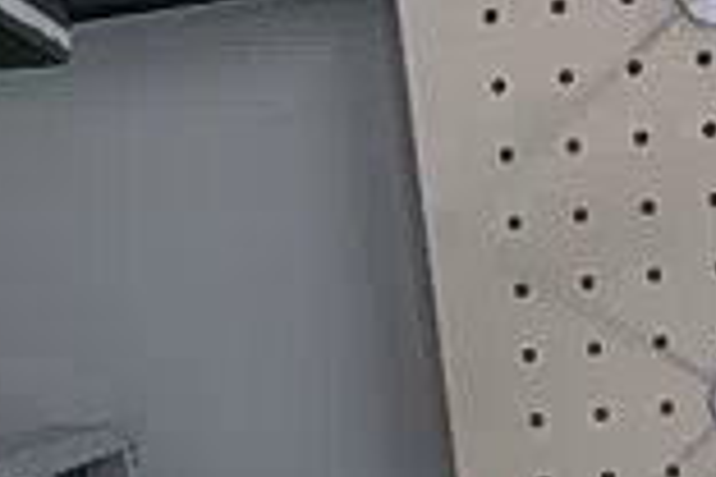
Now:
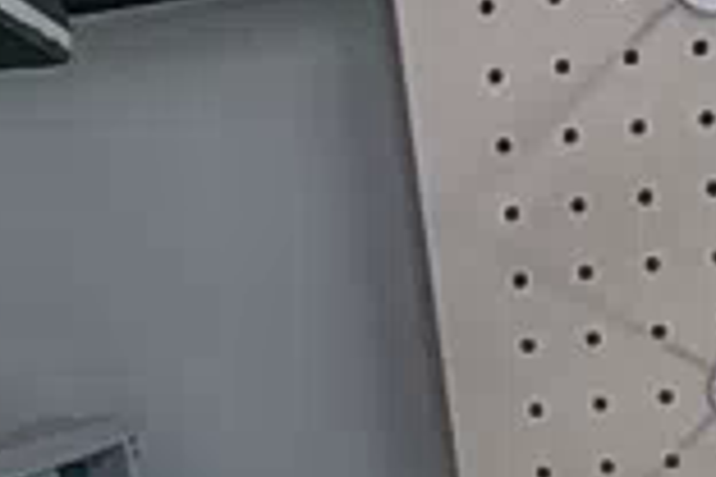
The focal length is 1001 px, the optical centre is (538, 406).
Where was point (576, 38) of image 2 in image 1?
[579, 49]
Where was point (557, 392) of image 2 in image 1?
[558, 402]
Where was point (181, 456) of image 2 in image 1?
[181, 463]
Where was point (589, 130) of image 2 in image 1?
[592, 140]
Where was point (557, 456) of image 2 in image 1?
[558, 466]
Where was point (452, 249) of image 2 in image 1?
[454, 259]
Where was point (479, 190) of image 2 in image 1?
[482, 199]
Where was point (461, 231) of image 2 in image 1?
[463, 240]
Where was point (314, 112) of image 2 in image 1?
[317, 120]
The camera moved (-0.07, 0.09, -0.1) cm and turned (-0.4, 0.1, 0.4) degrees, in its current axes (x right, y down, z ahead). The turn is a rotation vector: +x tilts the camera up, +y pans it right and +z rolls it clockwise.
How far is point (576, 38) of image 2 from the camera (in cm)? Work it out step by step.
Match in image 1: (579, 49)
Lens distortion: small
Without the rotation = (579, 49) rotated by (0.4, -0.1, -0.4) degrees = (575, 41)
Shift in y = 41 - 38 = 3 px, too small to triangulate
Depth ~ 41.8 cm
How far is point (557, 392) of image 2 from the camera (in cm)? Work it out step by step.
Match in image 1: (558, 402)
Lens distortion: small
Without the rotation = (558, 402) rotated by (0.4, -0.1, -0.4) degrees = (556, 395)
Shift in y = 395 - 392 = 3 px, too small to triangulate
Depth ~ 44.5 cm
